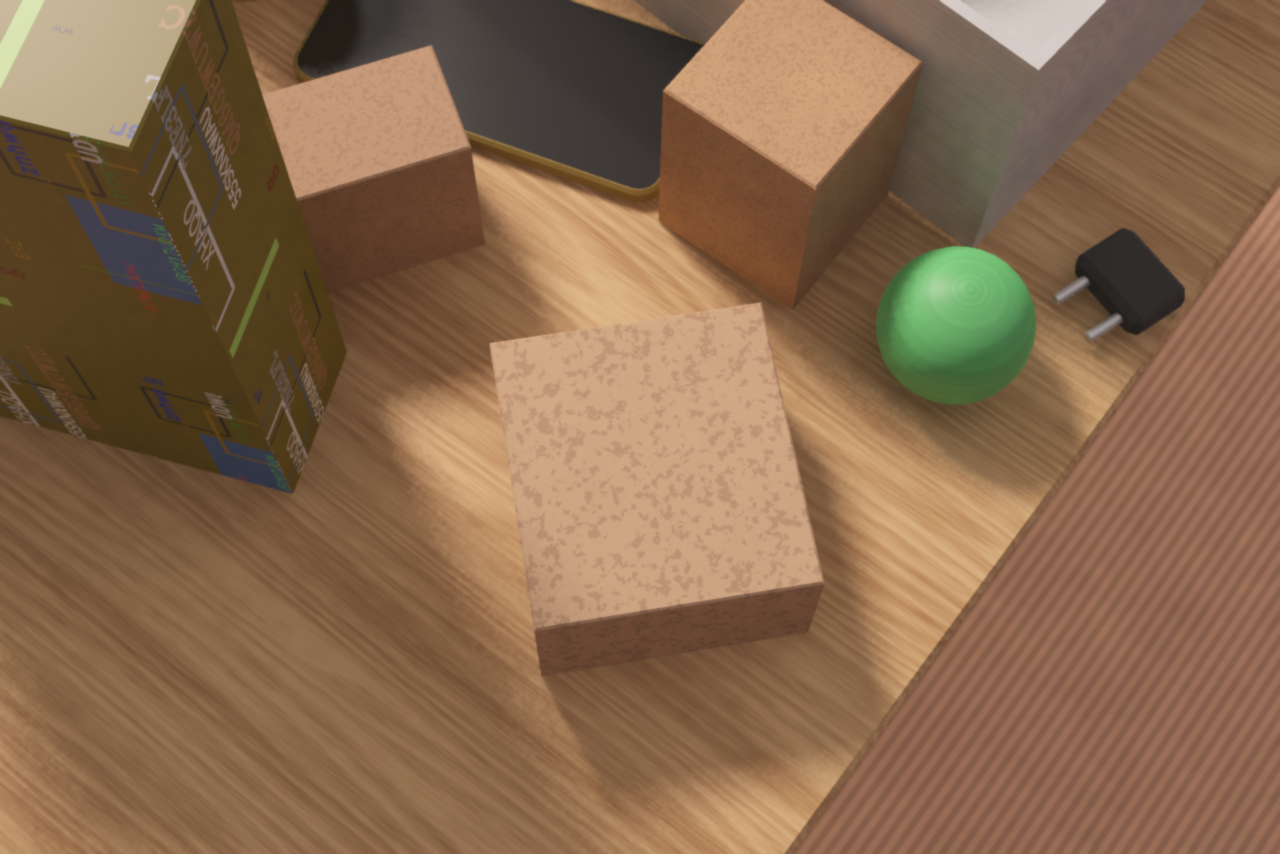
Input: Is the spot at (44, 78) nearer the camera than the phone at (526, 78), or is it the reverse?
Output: The spot at (44, 78)
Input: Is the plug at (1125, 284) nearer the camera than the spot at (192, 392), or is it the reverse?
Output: The spot at (192, 392)
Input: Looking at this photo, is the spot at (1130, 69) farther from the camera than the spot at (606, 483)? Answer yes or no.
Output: Yes
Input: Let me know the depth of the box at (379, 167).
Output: Approximately 60.9 cm
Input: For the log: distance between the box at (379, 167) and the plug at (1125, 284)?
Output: Approximately 27.8 cm
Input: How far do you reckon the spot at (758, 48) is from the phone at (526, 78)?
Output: Approximately 12.5 cm
